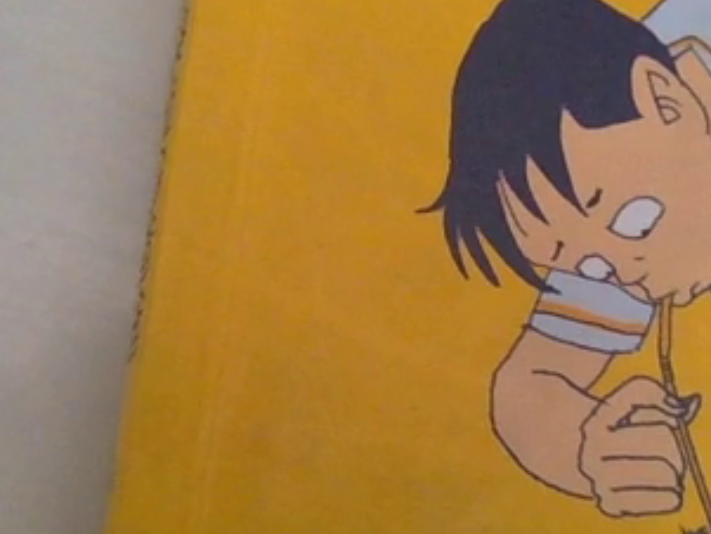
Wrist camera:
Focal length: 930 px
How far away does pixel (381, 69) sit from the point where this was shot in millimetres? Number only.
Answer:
96
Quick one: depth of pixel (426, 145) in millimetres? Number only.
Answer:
95
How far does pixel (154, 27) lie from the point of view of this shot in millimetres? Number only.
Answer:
101
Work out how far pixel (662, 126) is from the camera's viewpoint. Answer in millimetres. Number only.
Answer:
102
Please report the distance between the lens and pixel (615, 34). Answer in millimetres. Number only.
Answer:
102
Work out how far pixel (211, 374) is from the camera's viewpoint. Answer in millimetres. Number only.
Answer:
87
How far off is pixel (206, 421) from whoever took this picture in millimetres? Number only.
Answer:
86
